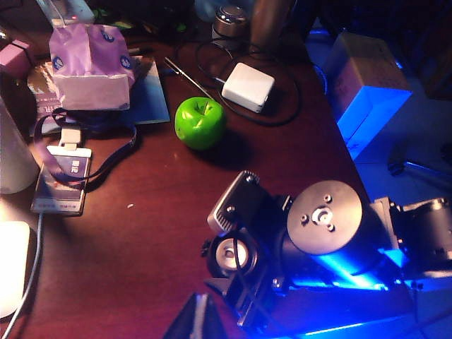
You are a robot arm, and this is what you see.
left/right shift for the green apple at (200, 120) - 0.041 m to the left
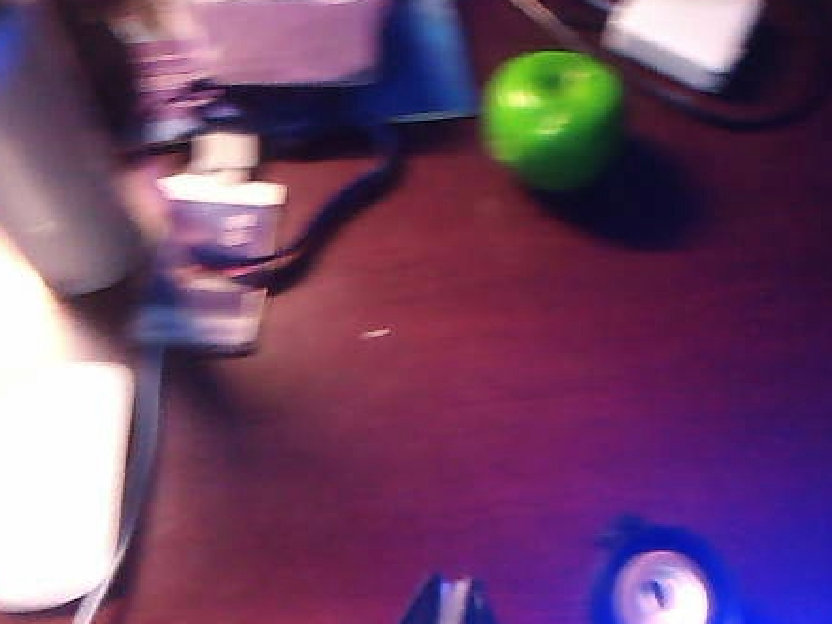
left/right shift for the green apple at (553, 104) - 0.016 m to the right
